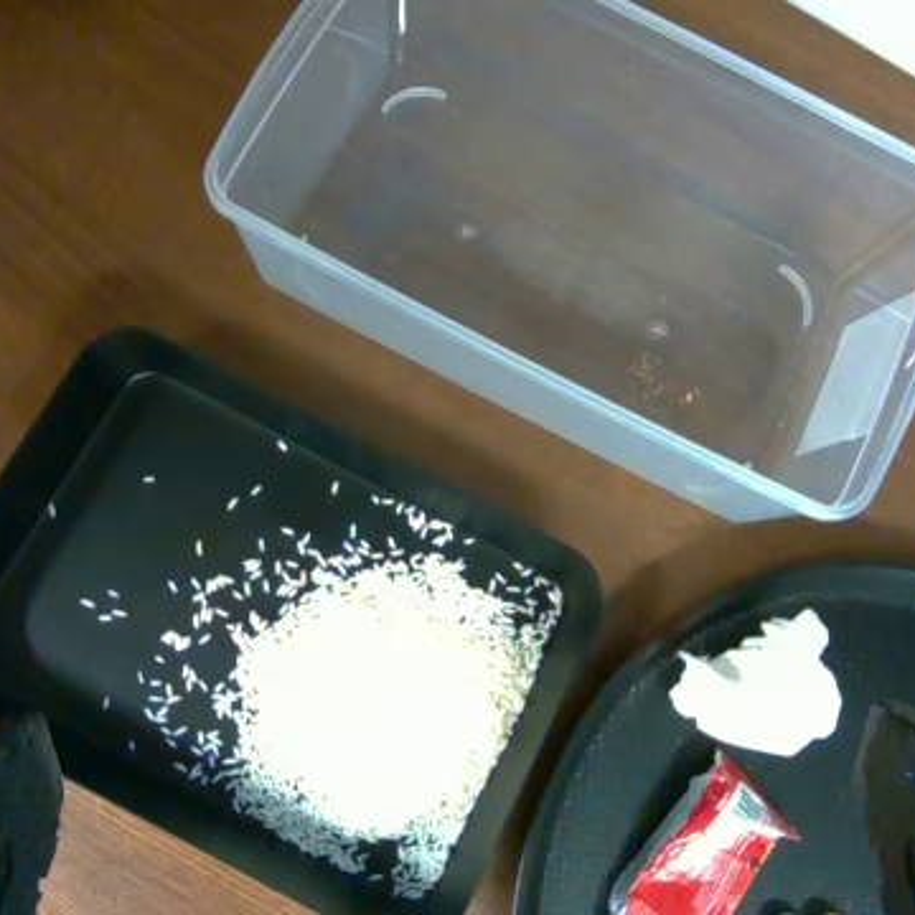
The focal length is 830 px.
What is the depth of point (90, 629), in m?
0.392
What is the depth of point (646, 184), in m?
0.476
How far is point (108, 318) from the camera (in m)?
0.428
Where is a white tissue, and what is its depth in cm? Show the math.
Position in the image: (758, 695)
Opposite edges: (693, 721), (826, 670)
Apparent span = sqrt((826 - 693)^2 + (721 - 670)^2) = 142 px
Actual span ≈ 6.5 cm
Depth = focal length * actual span / apparent span = 830 * 6.5 / 142 = 38.0 cm
